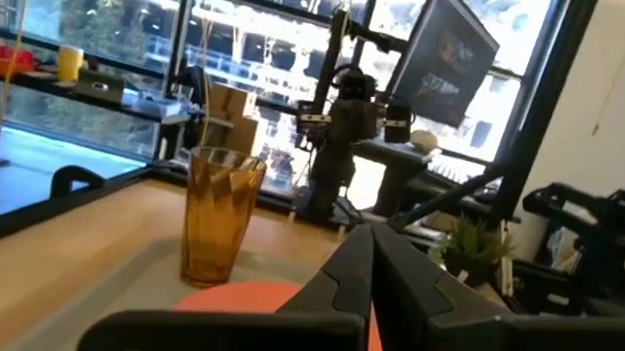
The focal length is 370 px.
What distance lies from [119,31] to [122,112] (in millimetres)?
1723

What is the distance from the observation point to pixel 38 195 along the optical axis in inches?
96.69

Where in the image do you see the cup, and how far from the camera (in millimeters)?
[217,215], 441 millimeters

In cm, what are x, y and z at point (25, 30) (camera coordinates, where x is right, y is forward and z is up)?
(-247.5, 330.6, 125.7)

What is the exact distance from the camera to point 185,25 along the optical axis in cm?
318.1

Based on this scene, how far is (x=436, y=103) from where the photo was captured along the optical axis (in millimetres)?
1296

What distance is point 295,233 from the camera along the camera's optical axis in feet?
2.318

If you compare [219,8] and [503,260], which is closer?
[503,260]

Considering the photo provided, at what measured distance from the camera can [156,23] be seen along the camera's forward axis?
323.3cm

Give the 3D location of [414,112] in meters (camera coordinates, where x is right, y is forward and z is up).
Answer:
(0.350, 1.248, 0.216)

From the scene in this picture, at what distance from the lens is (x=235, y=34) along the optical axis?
317.5 centimetres

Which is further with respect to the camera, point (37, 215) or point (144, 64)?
point (144, 64)

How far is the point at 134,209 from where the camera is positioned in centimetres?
62.3

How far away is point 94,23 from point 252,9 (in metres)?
1.387

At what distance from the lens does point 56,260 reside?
437 millimetres

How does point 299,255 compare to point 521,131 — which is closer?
point 299,255

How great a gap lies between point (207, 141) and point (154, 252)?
2.485 metres

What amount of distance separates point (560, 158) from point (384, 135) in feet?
8.662
